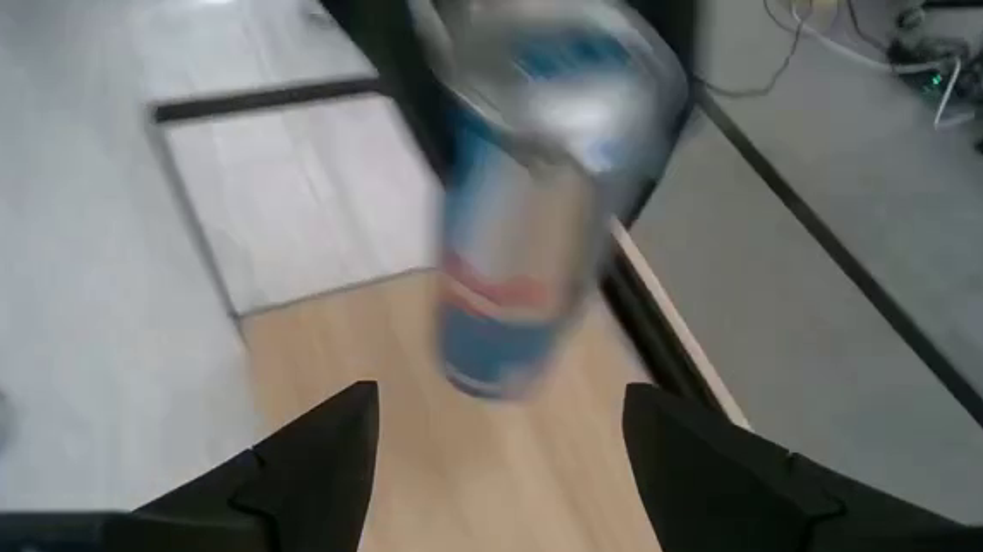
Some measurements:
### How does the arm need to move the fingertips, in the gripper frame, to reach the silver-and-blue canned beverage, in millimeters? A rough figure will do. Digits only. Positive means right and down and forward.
(12, -61, 30)

